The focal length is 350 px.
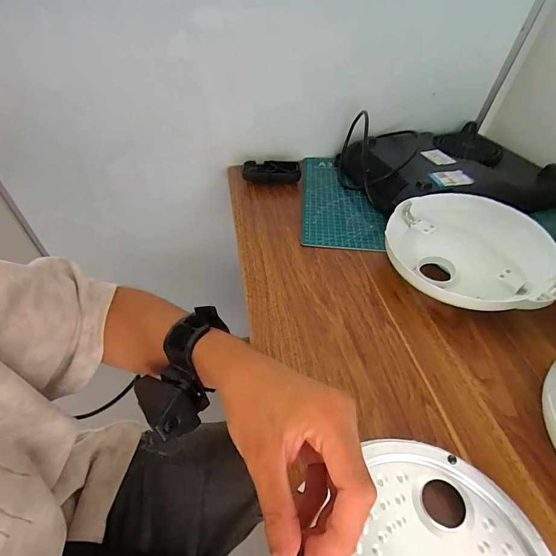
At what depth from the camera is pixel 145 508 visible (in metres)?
0.408

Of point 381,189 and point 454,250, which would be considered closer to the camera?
point 454,250

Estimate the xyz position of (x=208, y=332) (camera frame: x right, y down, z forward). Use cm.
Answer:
(-5.4, 4.3, 27.3)

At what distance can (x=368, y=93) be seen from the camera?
612mm

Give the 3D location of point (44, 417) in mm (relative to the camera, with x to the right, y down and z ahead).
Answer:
(-202, 121, 299)

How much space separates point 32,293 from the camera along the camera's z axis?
277mm

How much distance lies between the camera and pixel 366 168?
0.620 meters

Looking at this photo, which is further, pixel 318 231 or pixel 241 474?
pixel 318 231

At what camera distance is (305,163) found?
73.6cm

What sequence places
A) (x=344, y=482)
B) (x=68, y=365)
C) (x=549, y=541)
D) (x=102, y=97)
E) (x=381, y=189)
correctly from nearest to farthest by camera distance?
(x=344, y=482)
(x=549, y=541)
(x=68, y=365)
(x=381, y=189)
(x=102, y=97)

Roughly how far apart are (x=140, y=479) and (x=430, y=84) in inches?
31.71

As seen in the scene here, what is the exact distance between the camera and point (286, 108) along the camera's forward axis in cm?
60.4

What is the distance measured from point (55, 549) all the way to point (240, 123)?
2.295 feet

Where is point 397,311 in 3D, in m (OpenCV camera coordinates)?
(0.151, 0.042, 0.437)

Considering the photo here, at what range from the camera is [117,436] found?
458 mm

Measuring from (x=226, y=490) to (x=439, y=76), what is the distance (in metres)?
0.778

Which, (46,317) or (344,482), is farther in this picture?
(46,317)

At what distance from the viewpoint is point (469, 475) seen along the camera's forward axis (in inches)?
11.24

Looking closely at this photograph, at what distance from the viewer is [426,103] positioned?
2.314 feet

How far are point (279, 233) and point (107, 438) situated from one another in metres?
0.373

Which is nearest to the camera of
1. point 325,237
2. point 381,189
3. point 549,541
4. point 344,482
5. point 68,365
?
point 344,482

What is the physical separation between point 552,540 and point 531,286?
0.863ft

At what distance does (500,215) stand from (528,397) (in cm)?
25.1
